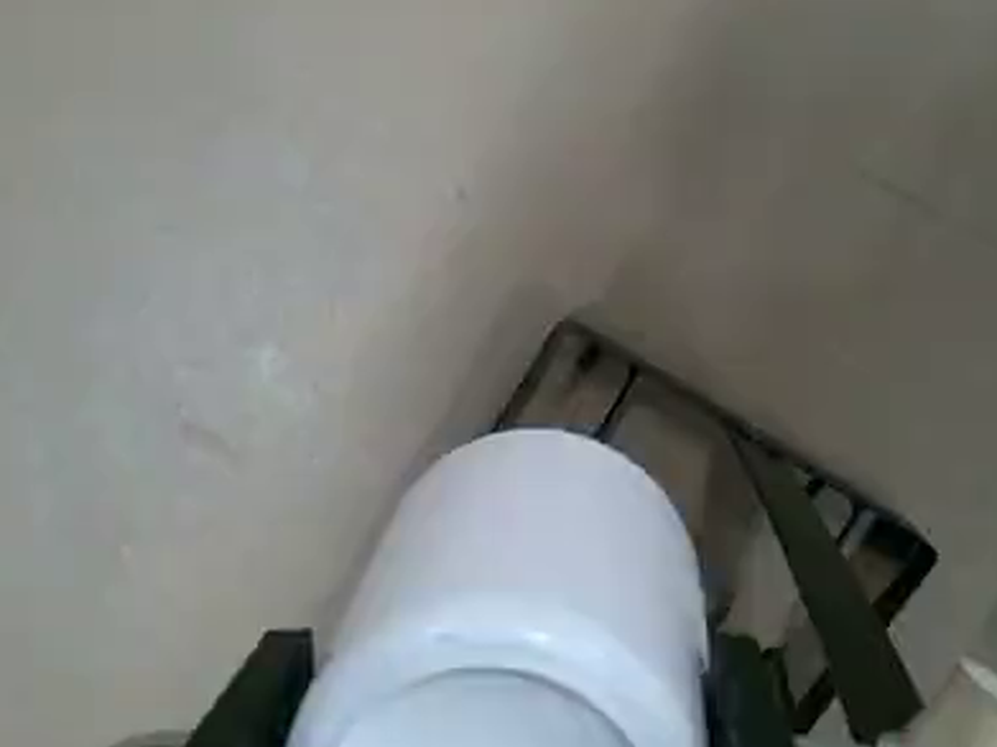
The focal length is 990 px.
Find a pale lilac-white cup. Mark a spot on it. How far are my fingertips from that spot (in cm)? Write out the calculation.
Where the fingertips would meet: at (515, 676), depth ≈ 15.6 cm
Pale lilac-white cup: at (511, 574), depth ≈ 13.7 cm
Forward = object depth - fingertip depth = 13.7 - 15.6 = -1.9 cm
Right of the fingertips ≈ 0.0 cm
Down from the fingertips ≈ -2.0 cm
Straight-line distance = √(forward² + right² + down²) = √((-1.9)² + 0.0² + (-2.0)²) = 2.8 cm
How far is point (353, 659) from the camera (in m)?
0.13
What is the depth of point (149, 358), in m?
0.30
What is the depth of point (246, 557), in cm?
30.9
